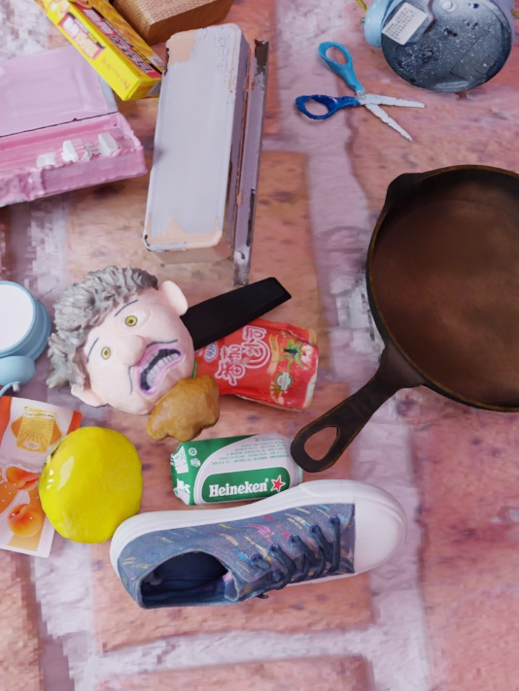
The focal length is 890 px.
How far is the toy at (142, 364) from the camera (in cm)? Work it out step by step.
Edges: (152, 274), (152, 437)
Physical size ≈ 13.0 cm
Size in the image = 437 − 274 = 163 px
Depth = focal length × physical size ÷ size in the image = 890 × 13.0 ÷ 163 = 71.0 cm
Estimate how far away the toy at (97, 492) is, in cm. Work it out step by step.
Edges: (91, 426), (91, 544)
Physical size ≈ 9.4 cm
Size in the image = 544 − 426 = 118 px
Depth = focal length × physical size ÷ size in the image = 890 × 9.4 ÷ 118 = 70.9 cm
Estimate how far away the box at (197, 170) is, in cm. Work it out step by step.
Edges: (218, 24), (197, 261)
Physical size ≈ 20.7 cm
Size in the image = √((218 − 197)² + (261 − 24)²) = 238 px
Depth = focal length × physical size ÷ size in the image = 890 × 20.7 ÷ 238 = 77.4 cm
